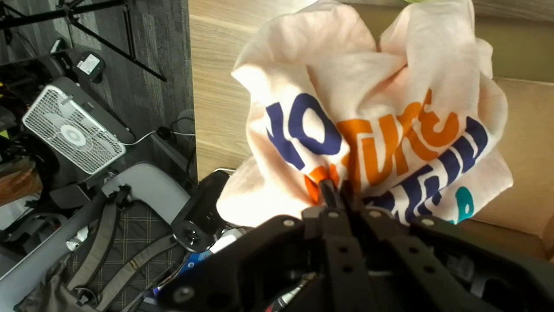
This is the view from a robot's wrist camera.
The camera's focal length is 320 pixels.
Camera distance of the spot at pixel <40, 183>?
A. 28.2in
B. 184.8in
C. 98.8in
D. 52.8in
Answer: C
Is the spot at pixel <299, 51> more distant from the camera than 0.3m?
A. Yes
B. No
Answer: B
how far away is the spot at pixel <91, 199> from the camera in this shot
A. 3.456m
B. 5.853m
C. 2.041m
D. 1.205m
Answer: D
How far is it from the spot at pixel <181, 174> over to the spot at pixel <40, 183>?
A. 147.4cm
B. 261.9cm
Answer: A
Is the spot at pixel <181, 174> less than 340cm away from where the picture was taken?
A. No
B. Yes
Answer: B
